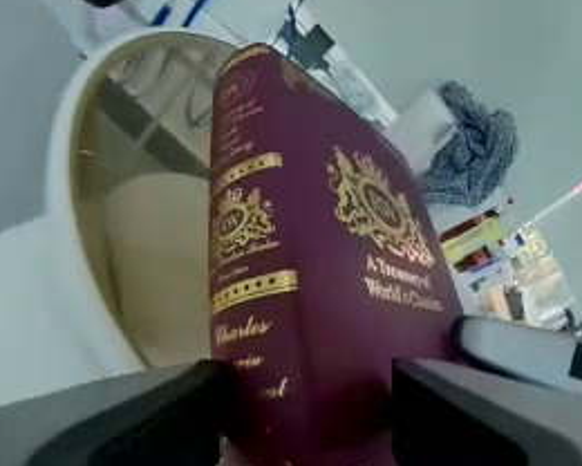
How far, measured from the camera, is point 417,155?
761 mm

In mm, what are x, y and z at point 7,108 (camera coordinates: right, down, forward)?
(-283, -115, 271)

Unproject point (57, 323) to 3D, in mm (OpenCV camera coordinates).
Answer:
(-198, 80, 259)

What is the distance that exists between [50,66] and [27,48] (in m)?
0.032

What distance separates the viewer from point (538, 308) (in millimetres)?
1129

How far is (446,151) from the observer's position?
735 millimetres

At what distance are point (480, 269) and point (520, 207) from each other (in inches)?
9.78

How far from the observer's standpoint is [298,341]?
0.100 metres

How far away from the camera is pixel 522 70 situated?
69.7cm

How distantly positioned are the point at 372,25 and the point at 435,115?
0.913ft

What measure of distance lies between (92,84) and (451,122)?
2.379ft

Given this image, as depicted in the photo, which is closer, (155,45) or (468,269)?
(155,45)

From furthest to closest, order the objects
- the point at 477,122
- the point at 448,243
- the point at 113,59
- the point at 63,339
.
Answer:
the point at 448,243, the point at 477,122, the point at 113,59, the point at 63,339

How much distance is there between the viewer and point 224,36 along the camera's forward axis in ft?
2.095

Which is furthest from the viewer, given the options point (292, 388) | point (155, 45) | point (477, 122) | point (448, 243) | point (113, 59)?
point (448, 243)

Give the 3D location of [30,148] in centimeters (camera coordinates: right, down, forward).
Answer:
(-25.8, -7.7, 28.6)

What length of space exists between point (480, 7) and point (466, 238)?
61.6 cm

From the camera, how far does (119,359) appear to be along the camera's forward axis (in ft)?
0.622

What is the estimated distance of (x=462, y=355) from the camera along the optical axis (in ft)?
0.528

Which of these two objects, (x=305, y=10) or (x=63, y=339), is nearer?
(x=63, y=339)

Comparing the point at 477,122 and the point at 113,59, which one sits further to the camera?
the point at 477,122

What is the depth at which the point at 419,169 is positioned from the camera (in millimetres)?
767

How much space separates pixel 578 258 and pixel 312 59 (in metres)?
1.175
